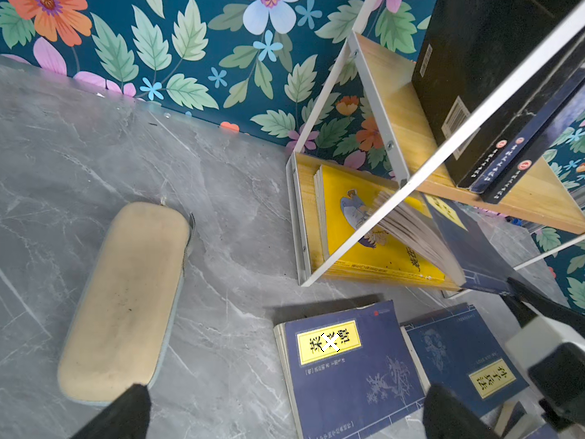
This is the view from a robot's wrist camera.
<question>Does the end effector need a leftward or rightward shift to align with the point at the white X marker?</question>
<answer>right</answer>
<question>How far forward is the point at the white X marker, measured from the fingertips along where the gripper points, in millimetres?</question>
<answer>184 mm</answer>
